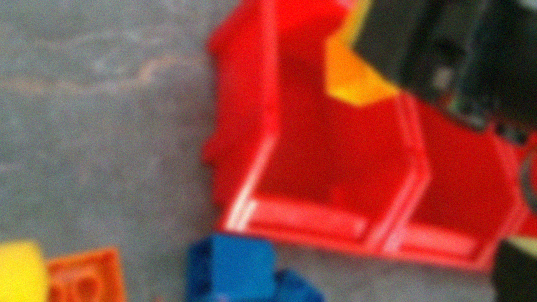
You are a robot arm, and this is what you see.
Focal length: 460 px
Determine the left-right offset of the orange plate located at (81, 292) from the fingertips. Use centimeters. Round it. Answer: left by 9
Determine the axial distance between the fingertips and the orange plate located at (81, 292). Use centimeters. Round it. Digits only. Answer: 8
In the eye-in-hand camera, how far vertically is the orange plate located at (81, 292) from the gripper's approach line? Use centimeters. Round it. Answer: down by 10
